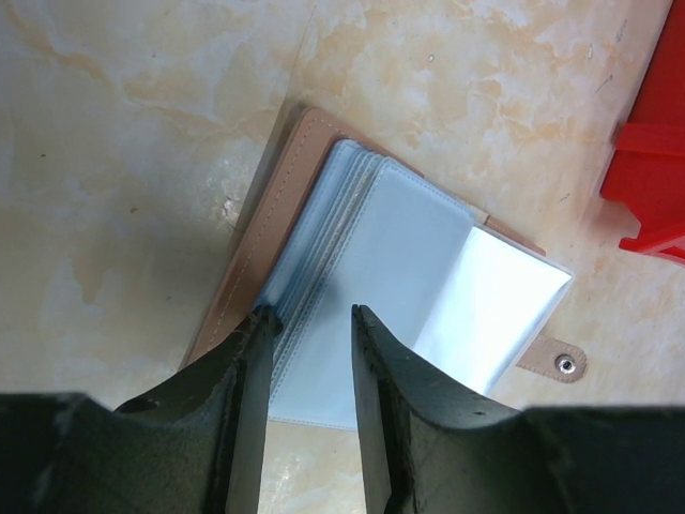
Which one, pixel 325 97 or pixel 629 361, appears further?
pixel 629 361

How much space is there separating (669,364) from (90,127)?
1.625 ft

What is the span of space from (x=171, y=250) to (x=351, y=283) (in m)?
0.059

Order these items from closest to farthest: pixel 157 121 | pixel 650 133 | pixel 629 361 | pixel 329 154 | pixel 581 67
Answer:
pixel 157 121, pixel 329 154, pixel 581 67, pixel 650 133, pixel 629 361

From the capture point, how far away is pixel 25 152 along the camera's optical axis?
0.103 m

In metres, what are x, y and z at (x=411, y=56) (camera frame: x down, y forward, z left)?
(-0.070, 0.162, -0.023)

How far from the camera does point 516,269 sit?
0.200m

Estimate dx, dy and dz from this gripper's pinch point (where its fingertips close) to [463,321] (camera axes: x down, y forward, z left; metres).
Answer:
(0.008, 0.051, -0.062)

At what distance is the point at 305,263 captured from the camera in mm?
147

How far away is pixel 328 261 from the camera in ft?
0.485

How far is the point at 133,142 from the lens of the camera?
117 millimetres

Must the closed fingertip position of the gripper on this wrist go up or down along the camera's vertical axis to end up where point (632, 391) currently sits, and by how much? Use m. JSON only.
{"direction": "down", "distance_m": 0.092}

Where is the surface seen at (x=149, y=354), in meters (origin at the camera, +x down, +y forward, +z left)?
(0.030, 0.137, 0.059)

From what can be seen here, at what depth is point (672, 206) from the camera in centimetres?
23.4

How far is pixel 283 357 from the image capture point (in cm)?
15.2

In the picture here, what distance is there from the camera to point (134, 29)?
0.360 feet

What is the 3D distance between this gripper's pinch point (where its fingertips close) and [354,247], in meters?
0.026

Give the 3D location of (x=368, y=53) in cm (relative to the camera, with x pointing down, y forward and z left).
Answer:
(-6.7, 15.1, -0.8)

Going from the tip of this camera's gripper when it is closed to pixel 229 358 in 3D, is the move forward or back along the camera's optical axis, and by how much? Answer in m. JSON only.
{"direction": "back", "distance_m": 0.052}

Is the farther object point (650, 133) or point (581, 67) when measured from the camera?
point (650, 133)

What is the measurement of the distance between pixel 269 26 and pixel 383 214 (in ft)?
0.216

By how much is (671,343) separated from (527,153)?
1.008ft

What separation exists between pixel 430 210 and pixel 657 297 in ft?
0.964

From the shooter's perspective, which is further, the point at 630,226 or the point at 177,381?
the point at 630,226

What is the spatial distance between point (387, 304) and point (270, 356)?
0.172ft

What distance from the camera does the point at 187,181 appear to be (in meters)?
0.128

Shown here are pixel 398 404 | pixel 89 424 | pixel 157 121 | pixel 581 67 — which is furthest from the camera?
pixel 581 67
